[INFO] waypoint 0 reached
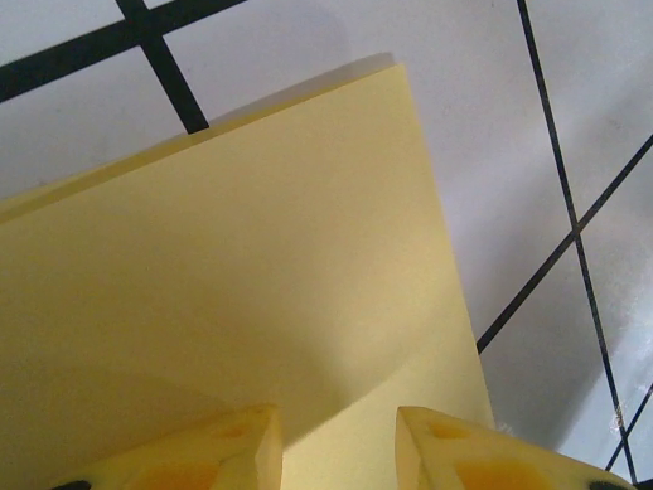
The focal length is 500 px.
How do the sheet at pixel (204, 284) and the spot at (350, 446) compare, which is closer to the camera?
The sheet at pixel (204, 284) is closer.
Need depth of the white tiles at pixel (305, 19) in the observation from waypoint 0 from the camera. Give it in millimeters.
Depth: 92mm.
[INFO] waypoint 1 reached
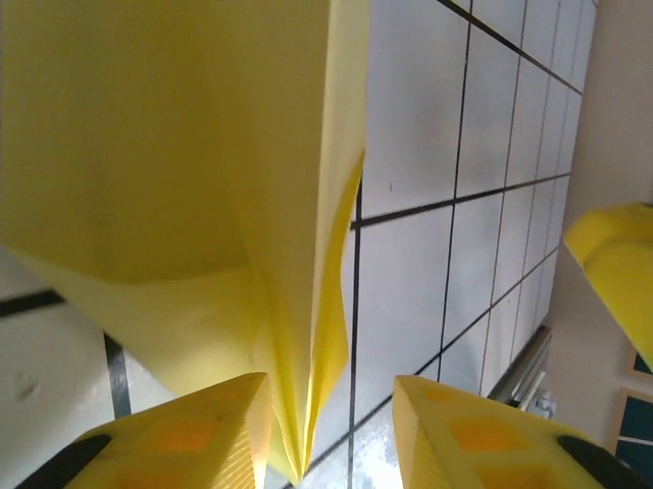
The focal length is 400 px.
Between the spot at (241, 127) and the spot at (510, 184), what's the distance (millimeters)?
It's about 277mm.
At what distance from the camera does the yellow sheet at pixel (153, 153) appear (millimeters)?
The camera is 95mm from the yellow sheet at pixel (153, 153).
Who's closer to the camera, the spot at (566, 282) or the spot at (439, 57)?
Closer: the spot at (439, 57)
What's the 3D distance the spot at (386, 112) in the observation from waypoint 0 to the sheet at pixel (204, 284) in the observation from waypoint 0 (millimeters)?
Best guess: 52mm.
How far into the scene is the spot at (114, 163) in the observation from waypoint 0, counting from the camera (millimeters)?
The depth is 74mm.
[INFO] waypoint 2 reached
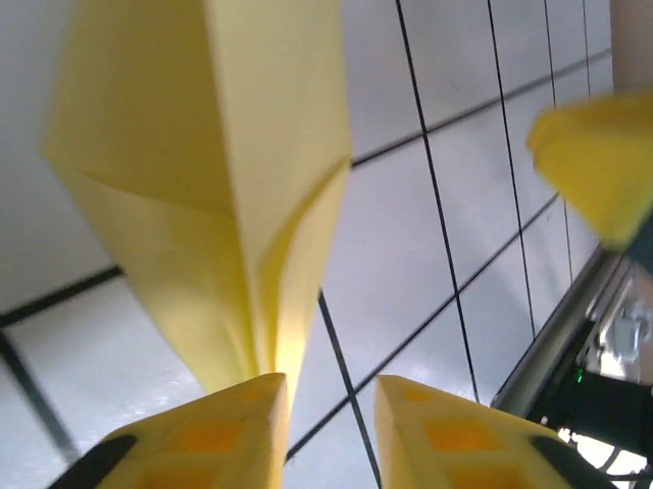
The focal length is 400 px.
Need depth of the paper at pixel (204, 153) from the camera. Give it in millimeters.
I'd estimate 132mm.
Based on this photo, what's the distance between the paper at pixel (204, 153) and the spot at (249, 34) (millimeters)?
Straight line: 49mm.
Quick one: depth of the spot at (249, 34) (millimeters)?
It's 145mm away.
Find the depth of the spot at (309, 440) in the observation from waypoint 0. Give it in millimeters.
Close to 99mm.
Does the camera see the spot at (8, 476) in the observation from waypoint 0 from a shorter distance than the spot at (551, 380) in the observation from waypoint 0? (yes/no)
Yes.
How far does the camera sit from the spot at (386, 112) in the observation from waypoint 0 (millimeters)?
103mm.
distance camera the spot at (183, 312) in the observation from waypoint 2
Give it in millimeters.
I'd say 132mm.
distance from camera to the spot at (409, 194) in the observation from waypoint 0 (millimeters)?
Around 110mm.
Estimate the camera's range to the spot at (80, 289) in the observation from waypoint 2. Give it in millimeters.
About 113mm.
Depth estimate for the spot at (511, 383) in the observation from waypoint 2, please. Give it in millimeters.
Depth: 313mm.
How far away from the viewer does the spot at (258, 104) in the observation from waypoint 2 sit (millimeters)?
It's 148mm away.
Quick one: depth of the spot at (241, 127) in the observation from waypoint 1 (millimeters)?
About 111mm.
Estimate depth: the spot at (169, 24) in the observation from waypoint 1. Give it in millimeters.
93mm.
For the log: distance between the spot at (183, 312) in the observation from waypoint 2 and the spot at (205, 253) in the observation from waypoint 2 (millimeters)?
Around 21mm.
